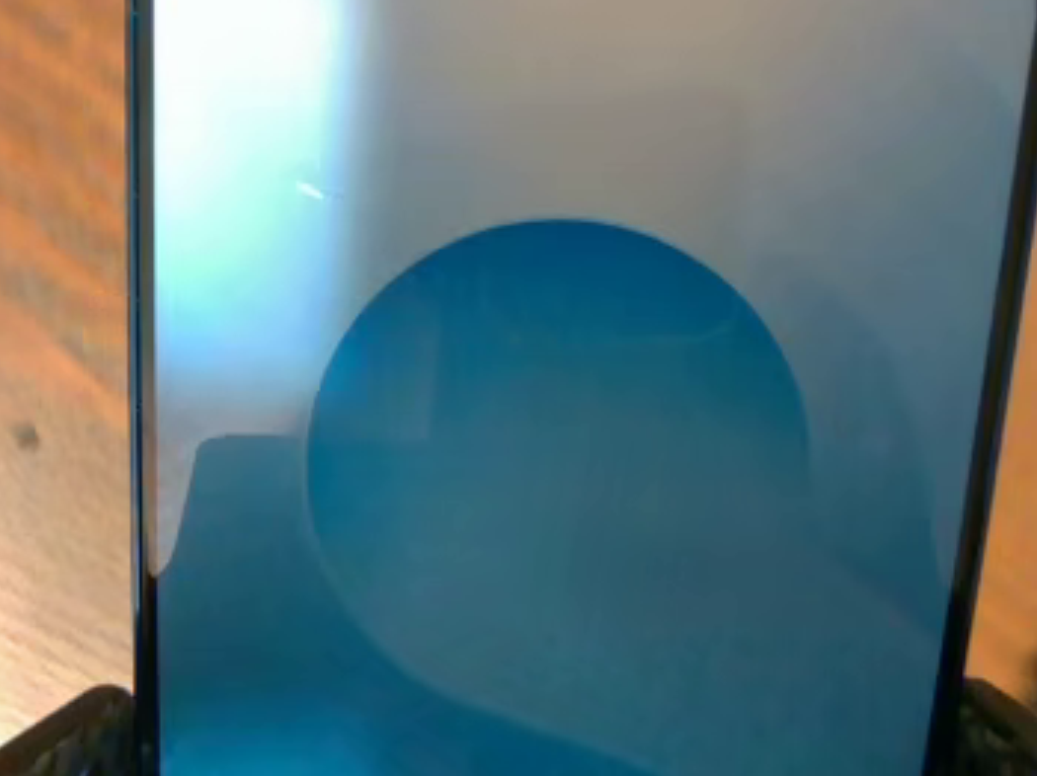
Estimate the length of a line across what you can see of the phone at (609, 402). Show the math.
Physical size ≈ 7.2 cm
Edge pixels: (134, 402), (1002, 402)
Size in the image = 1002 − 134 = 868 px
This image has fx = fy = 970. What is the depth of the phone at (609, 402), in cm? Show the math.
Distance from the camera = focal length × physical size / size in the image = 970 × 7.2 / 868 = 8.0 cm
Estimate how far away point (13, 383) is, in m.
0.200
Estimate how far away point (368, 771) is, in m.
0.086
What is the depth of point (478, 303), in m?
0.078
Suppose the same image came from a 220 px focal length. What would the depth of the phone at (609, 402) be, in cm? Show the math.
Distance from the camera = focal length × physical size / size in the image = 220 × 7.2 / 868 = 1.8 cm
